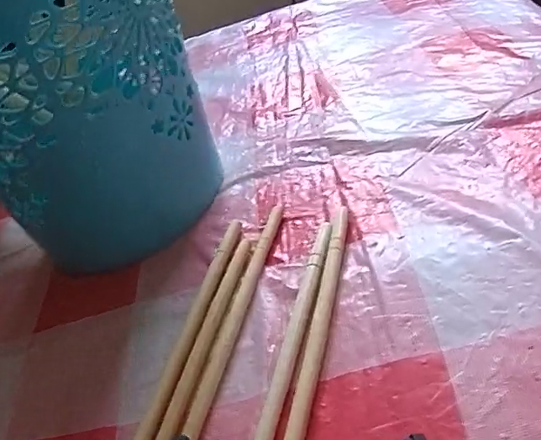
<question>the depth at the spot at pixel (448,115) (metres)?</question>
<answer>0.237</answer>
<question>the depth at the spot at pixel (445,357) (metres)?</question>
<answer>0.142</answer>
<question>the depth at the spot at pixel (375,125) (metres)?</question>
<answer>0.248</answer>
